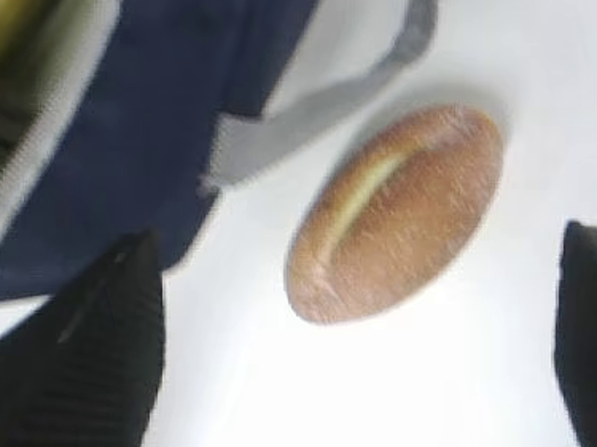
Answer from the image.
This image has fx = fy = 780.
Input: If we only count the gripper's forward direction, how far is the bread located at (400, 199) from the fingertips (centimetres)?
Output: I'd say 16.6cm.
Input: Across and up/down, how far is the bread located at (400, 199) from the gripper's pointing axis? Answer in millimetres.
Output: Shift 20mm right and 81mm down.
